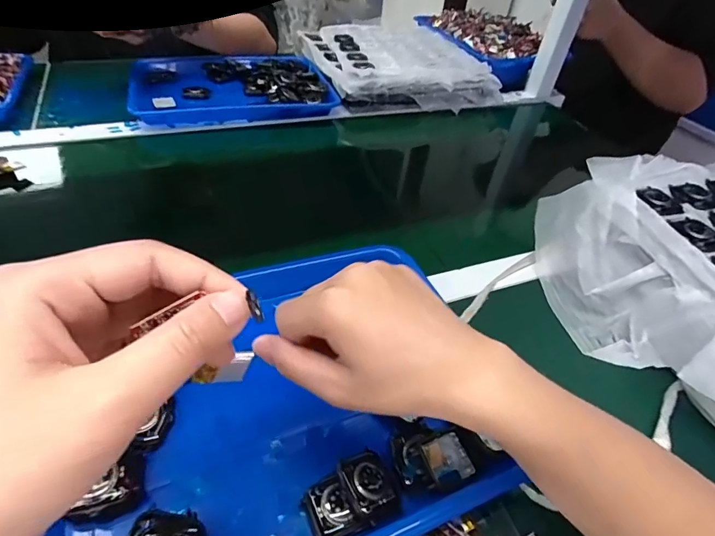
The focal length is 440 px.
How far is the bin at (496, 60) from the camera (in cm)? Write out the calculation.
Edge pixels: (425, 15), (520, 90)
Physical size ≈ 26.2 cm
Size in the image = sqrt((520 - 425)^2 + (90 - 15)^2) = 121 px
Distance = focal length * physical size / size in the image = 440 * 26.2 / 121 = 95.3 cm
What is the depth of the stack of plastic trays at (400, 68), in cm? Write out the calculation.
Edge pixels: (303, 55), (495, 76)
Physical size ≈ 38.1 cm
Size in the image = sqrt((495 - 303)^2 + (76 - 55)^2) = 193 px
Distance = focal length * physical size / size in the image = 440 * 38.1 / 193 = 86.9 cm
